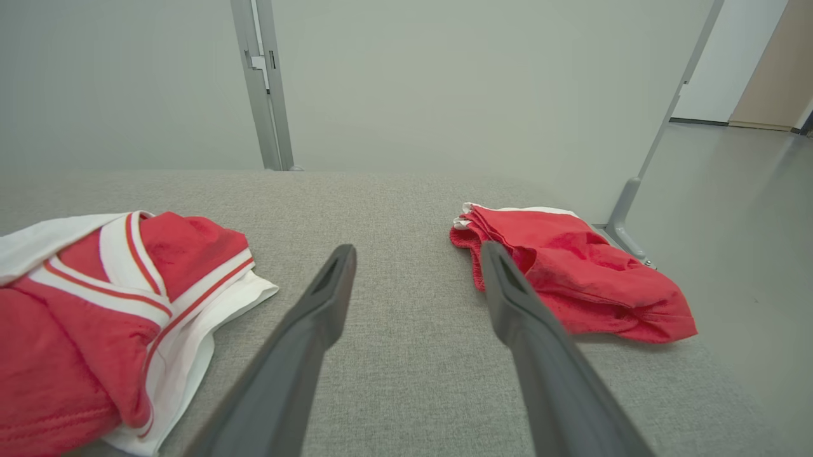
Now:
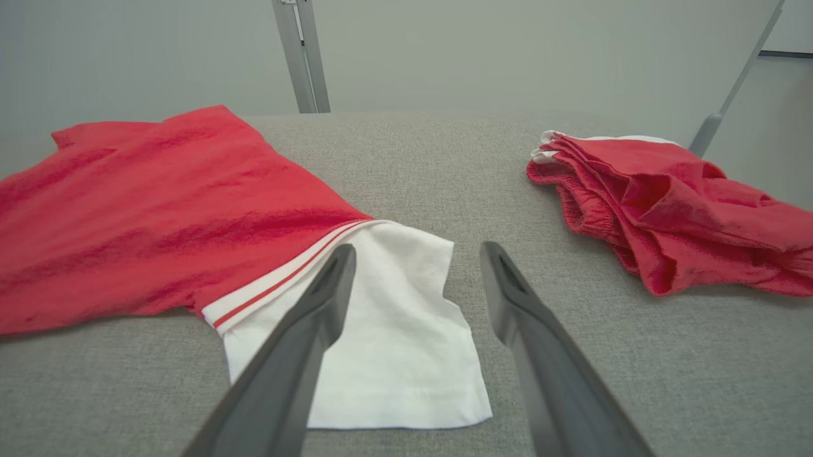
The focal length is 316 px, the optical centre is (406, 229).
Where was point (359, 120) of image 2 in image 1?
[314, 182]
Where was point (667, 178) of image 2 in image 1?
[535, 251]
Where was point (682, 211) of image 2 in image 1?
[548, 276]
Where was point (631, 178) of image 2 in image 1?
[514, 248]
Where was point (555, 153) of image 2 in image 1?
[468, 223]
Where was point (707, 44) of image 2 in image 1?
[622, 121]
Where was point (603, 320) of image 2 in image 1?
[495, 365]
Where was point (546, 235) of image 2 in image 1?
[459, 291]
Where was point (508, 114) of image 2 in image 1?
[446, 180]
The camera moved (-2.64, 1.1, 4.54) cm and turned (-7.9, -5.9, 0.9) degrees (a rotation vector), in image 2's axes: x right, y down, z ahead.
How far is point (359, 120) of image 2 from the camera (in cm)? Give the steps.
Same point in image 1: (314, 182)
Lens distortion: small
Corrected for the turn = (314, 182) rotated by (7.9, 5.9, -0.9) degrees = (345, 139)
Parallax in y = 139 - 120 = 19 px
Pixels from centre = 139 - 229 = -90 px
Depth = (focal length * move down - pixels from centre * move ahead) / parallax = (316 * 1.1 - (-90) * 4.54) / 19 = (347.6 - (-408.6)) / 19 = 756.2 / 19 = 39.8 cm
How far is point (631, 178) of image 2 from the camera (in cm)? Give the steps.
Same point in image 1: (514, 248)
Lens distortion: small
Corrected for the turn = (514, 248) rotated by (7.9, 5.9, -0.9) degrees = (552, 202)
Parallax in x = 552 - 631 = -79 px
Pixels from centre = 552 - 406 = 146 px
Depth = (focal length * move right - pixels from centre * move ahead) / parallax = (316 * (-2.64) - 146 * 4.54) / (-79) = (-834.24 - 662.84) / (-79) = -1497.08 / (-79) = 19.0 cm
